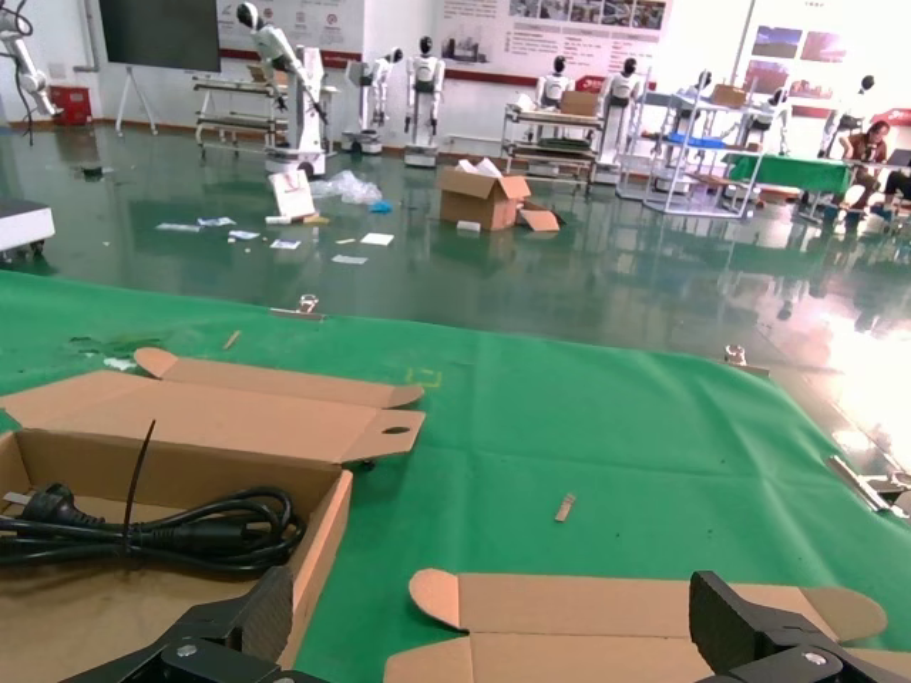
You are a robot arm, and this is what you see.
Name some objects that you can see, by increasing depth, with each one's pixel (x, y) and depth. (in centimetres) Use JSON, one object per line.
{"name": "open cardboard box", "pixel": [537, 629], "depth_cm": 33.7}
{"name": "black power cable", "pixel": [251, 531], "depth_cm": 36.3}
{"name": "open cardboard box", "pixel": [222, 429], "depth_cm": 43.9}
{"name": "white paper sheet", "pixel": [379, 239], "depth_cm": 376.6}
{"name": "open cardboard box", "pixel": [491, 202], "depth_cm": 416.8}
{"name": "white humanoid robot", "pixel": [777, 108], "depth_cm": 479.1}
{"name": "clear plastic bag", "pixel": [346, 185], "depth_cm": 486.4}
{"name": "white humanoid robot", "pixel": [851, 114], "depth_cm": 496.9}
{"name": "white humanoid robot", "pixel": [303, 150], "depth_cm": 528.2}
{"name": "white humanoid robot", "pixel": [622, 88], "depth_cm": 537.1}
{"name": "white humanoid robot", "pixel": [550, 90], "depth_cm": 581.1}
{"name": "red box", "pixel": [74, 104], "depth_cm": 598.3}
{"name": "black display screen", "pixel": [181, 34], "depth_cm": 598.8}
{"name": "white humanoid robot", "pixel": [426, 71], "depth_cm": 602.0}
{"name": "white humanoid robot", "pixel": [372, 80], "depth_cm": 615.3}

